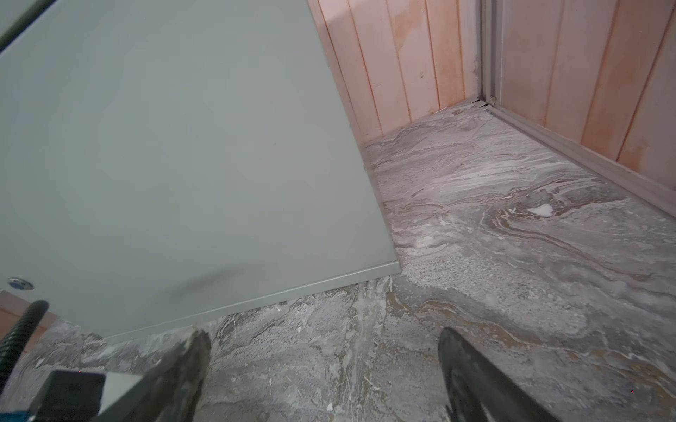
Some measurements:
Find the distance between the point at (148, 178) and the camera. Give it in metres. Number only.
0.217
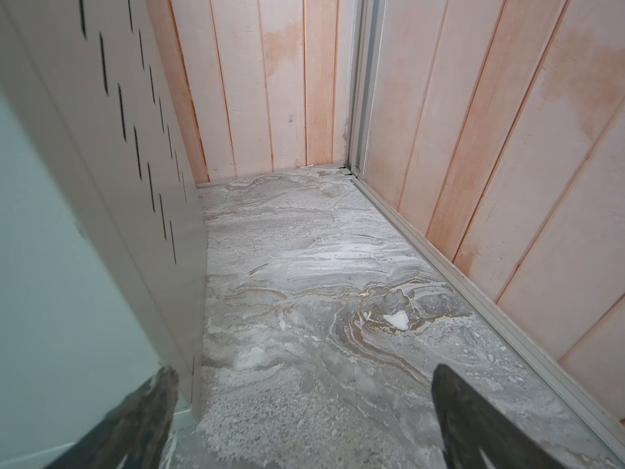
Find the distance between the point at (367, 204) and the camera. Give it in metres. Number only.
0.386
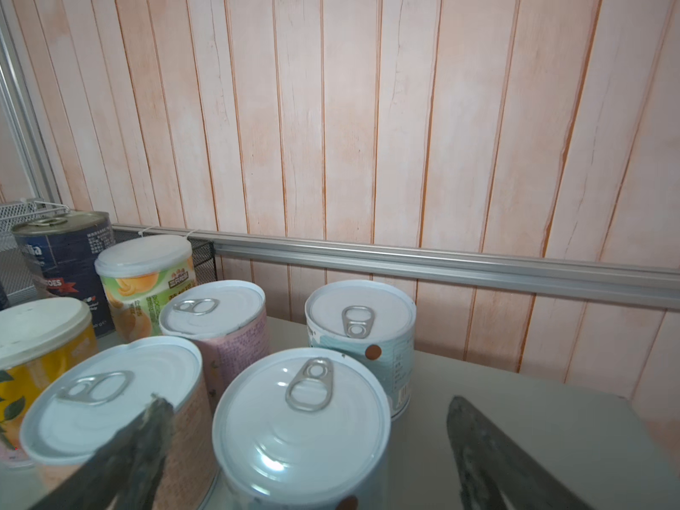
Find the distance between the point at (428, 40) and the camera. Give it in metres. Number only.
0.337
